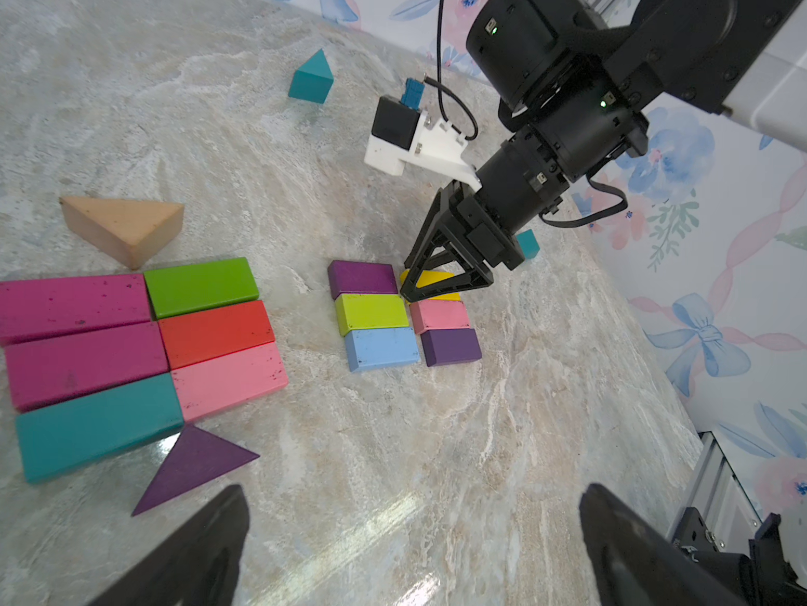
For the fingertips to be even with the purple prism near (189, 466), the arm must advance 5.8 cm.
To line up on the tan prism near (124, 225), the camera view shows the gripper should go up.
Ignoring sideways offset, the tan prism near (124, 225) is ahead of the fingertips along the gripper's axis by 13.4 cm.
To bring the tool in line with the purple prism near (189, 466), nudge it left.
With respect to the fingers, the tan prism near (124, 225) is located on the left.
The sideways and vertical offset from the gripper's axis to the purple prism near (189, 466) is 11.3 cm left and 6.0 cm down.
